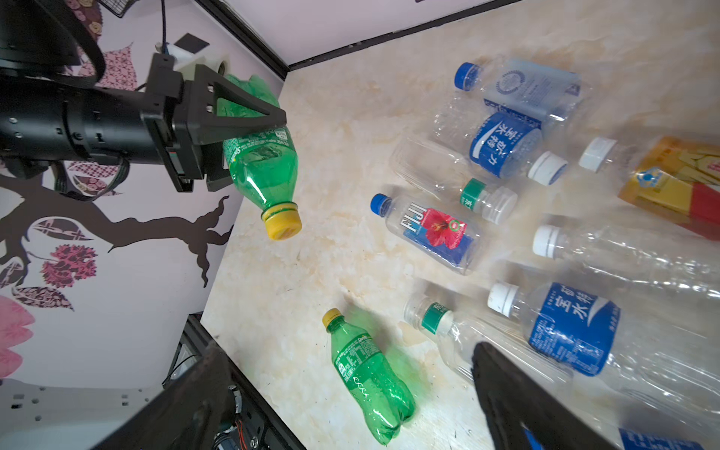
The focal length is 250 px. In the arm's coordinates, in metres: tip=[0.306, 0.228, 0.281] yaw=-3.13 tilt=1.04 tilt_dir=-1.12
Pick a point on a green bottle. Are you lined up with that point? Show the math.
Green bottle: at (381, 392)
Where the gripper would land if it went straight down: (482, 341)
Error right in the image ≈ -0.111 m
Error up in the image ≈ -0.051 m
Image right, in the arm's axes = (cos(yaw), sin(yaw)) = (cos(-3.13), sin(-3.13)) = (-1.000, -0.012)
Image up, in the arm's axes = (-sin(yaw), cos(yaw)) = (0.012, -1.000)
Move = error right × image right + error up × image up = -0.111 × (-1.000, -0.012) + (-0.051) × (0.012, -1.000) = (0.110, 0.052) m
Target = tip + move = (0.306, 0.228) + (0.110, 0.052) = (0.416, 0.280) m
Length of the move = √(0.110² + 0.052²) = 0.122 m
Lined up (within 0.02 m)? 0.122 ≥ 0.02, so no
